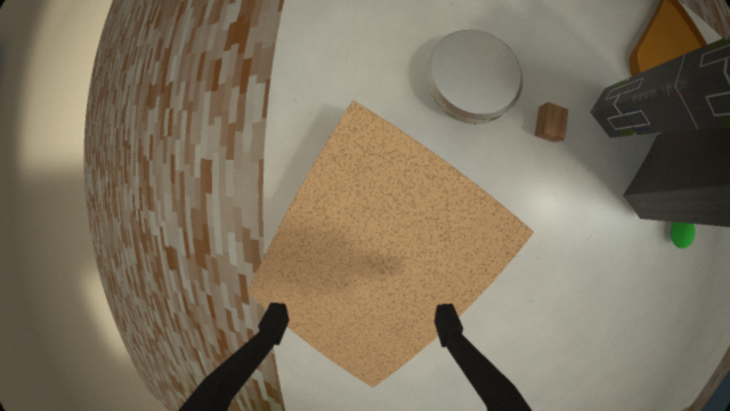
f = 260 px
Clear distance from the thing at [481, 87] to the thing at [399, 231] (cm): 4.0
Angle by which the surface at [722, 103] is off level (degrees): 90
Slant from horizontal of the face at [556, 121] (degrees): 0
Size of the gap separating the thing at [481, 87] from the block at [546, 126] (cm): 2.8
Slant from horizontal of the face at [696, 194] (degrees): 89
